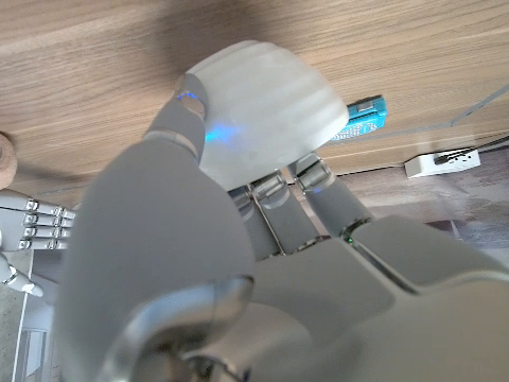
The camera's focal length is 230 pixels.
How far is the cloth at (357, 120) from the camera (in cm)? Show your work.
Real size ~ 4.1 cm
Endpoints: (352, 104), (362, 133)
Apparent size = sqrt((362 - 352)**2 + (133 - 104)**2) = 31 px
Depth = focal length * real size / apparent size = 230 * 4.1 / 31 = 30.4 cm
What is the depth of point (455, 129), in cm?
48.1
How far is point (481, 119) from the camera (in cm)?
43.9
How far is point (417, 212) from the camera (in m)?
0.667
